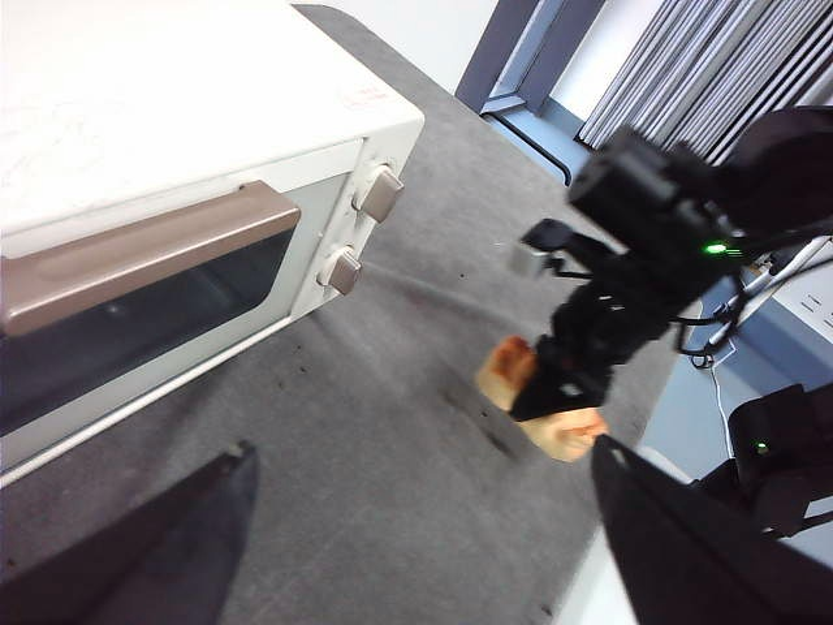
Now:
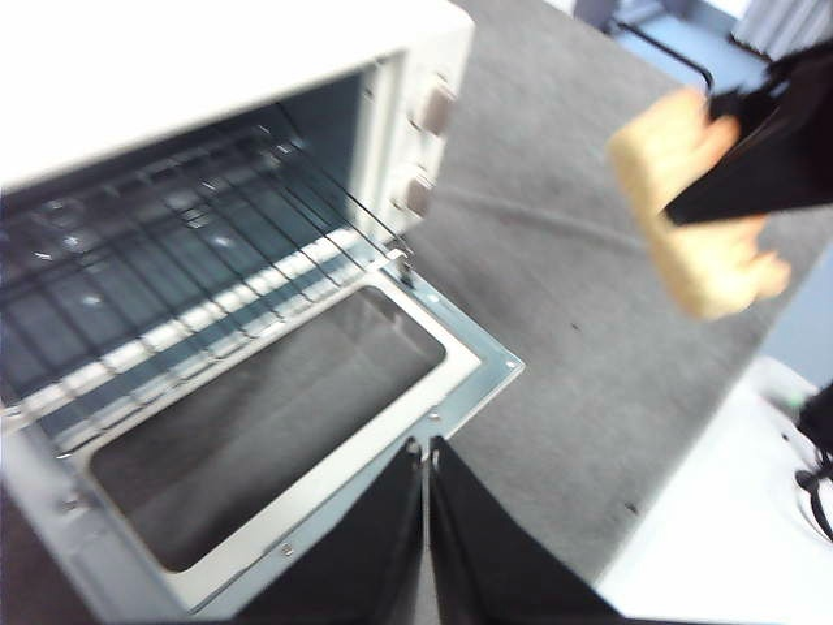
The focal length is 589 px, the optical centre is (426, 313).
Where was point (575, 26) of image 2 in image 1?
[471, 118]
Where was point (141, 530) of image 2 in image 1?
out of view
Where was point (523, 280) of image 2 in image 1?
[435, 364]
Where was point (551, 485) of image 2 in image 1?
[470, 588]
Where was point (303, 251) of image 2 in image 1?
[219, 329]
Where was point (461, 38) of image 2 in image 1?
[411, 130]
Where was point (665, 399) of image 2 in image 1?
[568, 490]
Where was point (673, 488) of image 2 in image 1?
[581, 585]
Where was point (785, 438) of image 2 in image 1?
hidden
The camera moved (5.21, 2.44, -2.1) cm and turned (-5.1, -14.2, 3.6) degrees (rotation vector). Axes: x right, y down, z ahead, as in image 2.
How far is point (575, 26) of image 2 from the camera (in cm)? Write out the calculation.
In image 1: (471, 118)
Lens distortion: small
With the camera's turn undone = (471, 118) rotated by (5.1, 14.2, -3.6) degrees = (613, 39)
Shift in x = 613 − 575 = 38 px
Pixels from centre = 613 − 426 = 187 px
Depth = (focal length × move right − pixels from centre × move ahead) / shift = (589 × 5.21 − 187 × (-2.1)) / 38 = (3068.69 − (-392.7)) / 38 = 3461.39 / 38 = 91.1 cm
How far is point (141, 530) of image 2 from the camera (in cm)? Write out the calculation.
In image 1: out of view, so can't triangulate
Depth ≈ 34.4 cm
